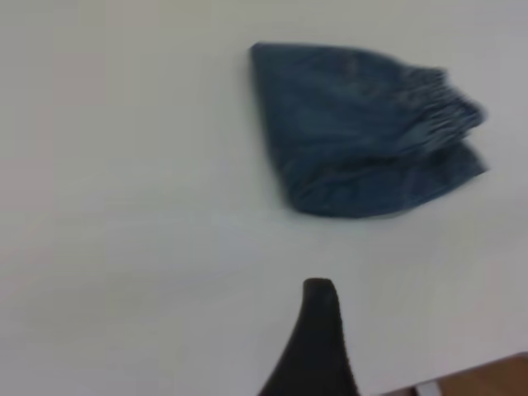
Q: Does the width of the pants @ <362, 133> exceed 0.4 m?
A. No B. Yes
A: A
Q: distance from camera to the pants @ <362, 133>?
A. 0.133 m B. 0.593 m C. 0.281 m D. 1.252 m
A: B
